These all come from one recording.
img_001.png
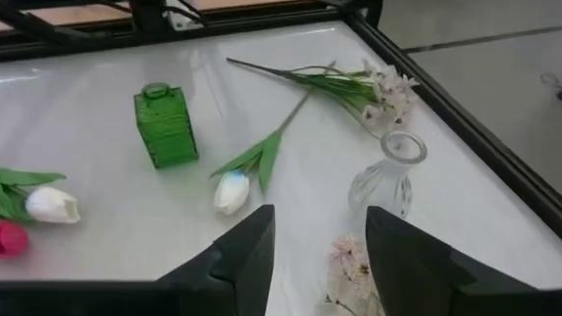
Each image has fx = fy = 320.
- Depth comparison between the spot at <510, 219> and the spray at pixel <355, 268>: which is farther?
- The spot at <510, 219>.
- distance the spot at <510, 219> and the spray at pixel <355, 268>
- 19.9 centimeters.
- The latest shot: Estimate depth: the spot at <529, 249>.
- 31.1 centimeters.
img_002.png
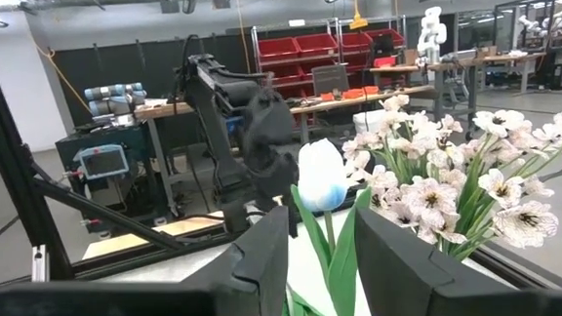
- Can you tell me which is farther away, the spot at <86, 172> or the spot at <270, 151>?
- The spot at <86, 172>.
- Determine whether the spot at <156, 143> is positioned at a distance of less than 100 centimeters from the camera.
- No.
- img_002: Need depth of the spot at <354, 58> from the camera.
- 442.6 centimeters.
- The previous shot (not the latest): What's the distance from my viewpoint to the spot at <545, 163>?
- 157.2 centimeters.
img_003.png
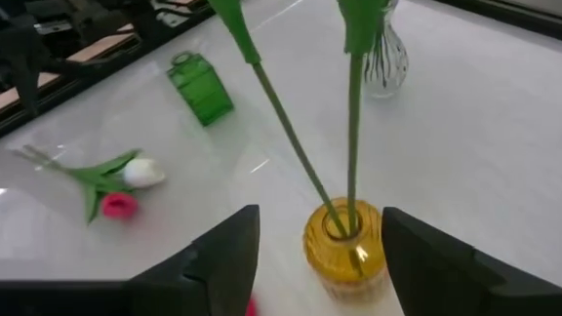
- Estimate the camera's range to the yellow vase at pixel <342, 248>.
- 19.3 centimeters.
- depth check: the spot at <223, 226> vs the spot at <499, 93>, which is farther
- The spot at <499, 93>.
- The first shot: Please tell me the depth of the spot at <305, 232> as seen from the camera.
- 31.8 centimeters.
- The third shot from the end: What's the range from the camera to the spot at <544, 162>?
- 157.2 centimeters.
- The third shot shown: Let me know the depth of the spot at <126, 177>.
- 38.0 centimeters.
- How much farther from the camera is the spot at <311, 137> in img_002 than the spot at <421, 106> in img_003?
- 323.4 centimeters.
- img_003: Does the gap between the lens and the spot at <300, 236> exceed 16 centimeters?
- Yes.
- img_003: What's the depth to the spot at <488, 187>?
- 27.8 centimeters.
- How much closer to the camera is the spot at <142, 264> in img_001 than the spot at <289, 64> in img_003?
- 18.1 centimeters.
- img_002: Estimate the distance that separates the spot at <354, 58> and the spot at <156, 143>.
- 302.6 centimeters.
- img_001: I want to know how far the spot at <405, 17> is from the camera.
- 259.6 centimeters.
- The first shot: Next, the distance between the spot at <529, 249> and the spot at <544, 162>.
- 168.7 centimeters.
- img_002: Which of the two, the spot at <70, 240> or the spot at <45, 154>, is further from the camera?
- The spot at <45, 154>.
